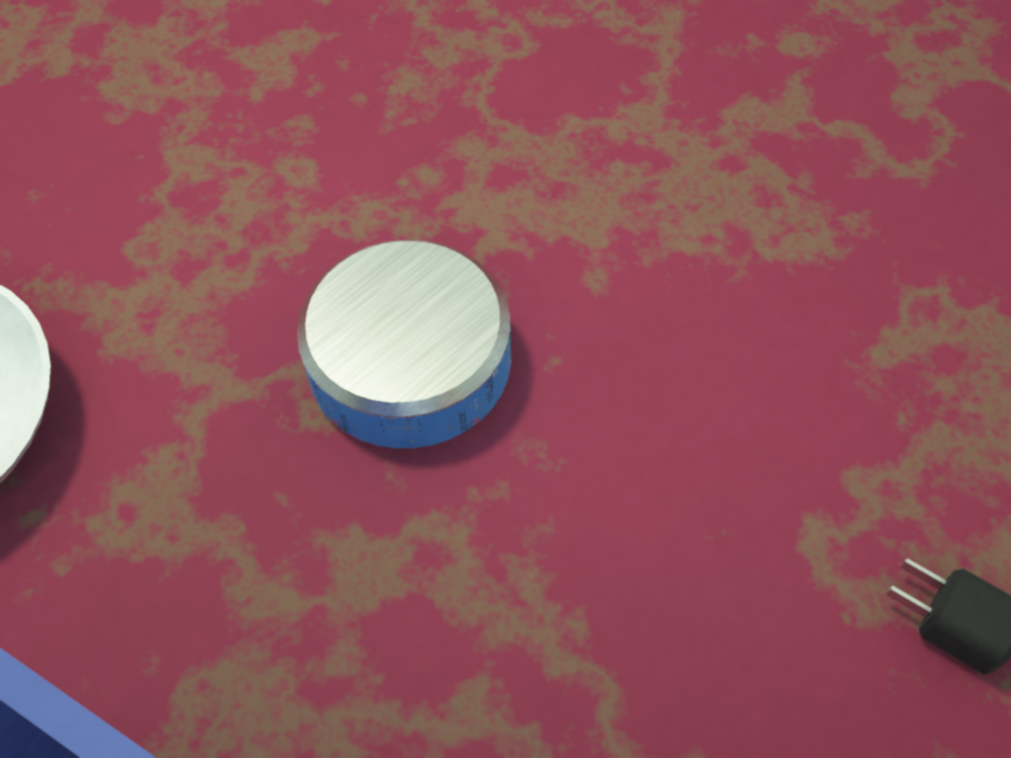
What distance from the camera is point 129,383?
1.514 feet

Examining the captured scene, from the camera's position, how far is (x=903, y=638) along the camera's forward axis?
0.401 meters

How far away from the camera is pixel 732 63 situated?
0.554 m

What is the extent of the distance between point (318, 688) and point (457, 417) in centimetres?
11.3

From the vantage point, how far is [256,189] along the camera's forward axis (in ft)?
1.691

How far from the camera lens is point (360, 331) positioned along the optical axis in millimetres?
431

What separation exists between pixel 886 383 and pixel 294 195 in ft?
0.910

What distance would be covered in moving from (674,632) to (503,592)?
0.213ft

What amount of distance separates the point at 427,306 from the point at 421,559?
99mm

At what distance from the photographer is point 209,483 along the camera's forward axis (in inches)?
17.20

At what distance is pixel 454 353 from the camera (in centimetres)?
42.5

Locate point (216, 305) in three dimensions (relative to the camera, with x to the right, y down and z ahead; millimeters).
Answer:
(-127, -32, 481)

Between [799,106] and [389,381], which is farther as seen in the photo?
[799,106]

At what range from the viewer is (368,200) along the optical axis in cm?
51.1

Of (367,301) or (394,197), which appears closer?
(367,301)

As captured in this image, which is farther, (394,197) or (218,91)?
(218,91)

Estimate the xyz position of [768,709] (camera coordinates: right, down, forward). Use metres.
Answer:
(0.093, 0.117, 0.388)
